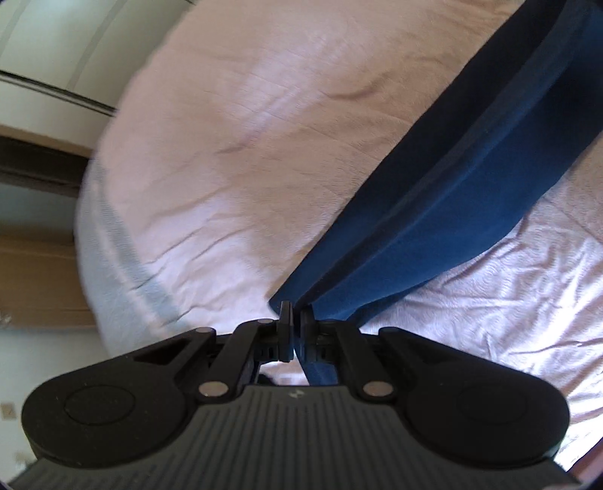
Operator: Is the bed @ column 245, row 124 nearer to the camera than the spot at column 271, row 399, or the other way round?
Robot: the spot at column 271, row 399
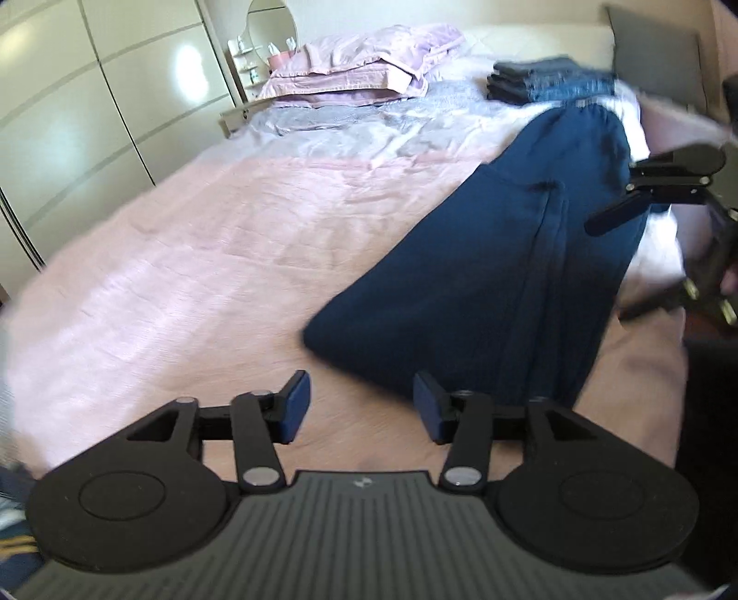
Operator: Is the spot at column 292, row 159 nearer to the camera than the bed @ column 208, row 240, or the other way round?
Robot: the bed @ column 208, row 240
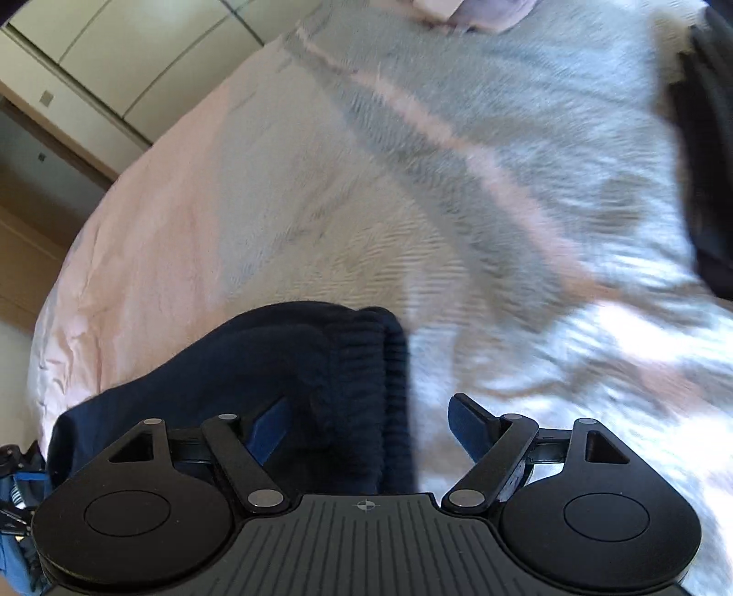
Operator: Is the spot at column 298, row 584 nearer to the camera than the spot at column 133, row 449, or the other way round?
Robot: the spot at column 298, row 584
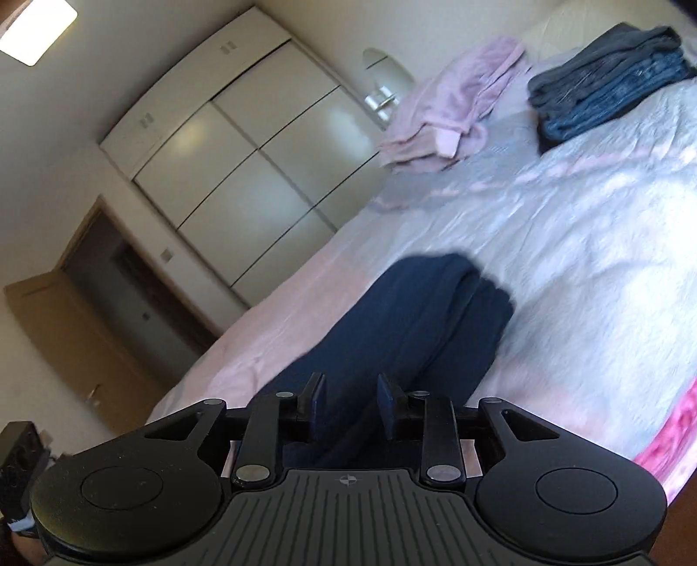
Operator: Is the spot at column 389, row 549 nearer to the camera than the spot at column 204, row 44, or the other way round?
Robot: the spot at column 389, row 549
